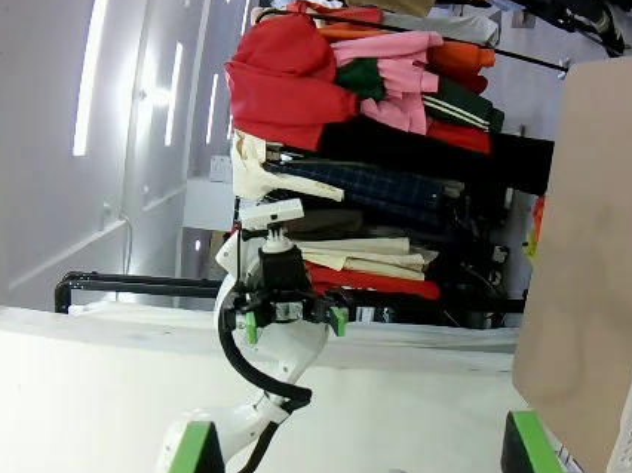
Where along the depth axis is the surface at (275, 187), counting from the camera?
5.9ft
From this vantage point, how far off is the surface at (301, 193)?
5.9ft
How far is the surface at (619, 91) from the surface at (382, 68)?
3.6ft
